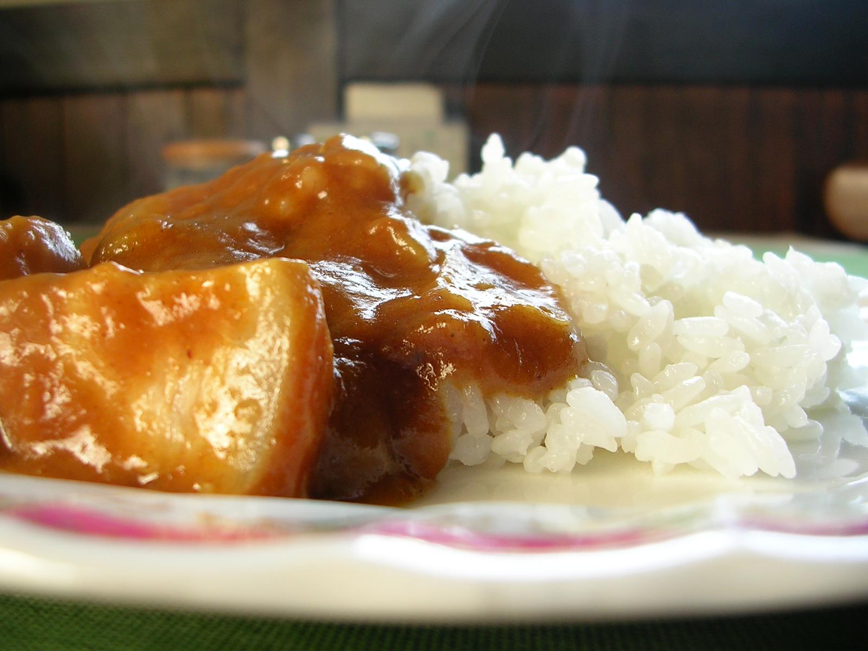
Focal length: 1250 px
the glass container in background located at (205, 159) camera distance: 84.3 cm
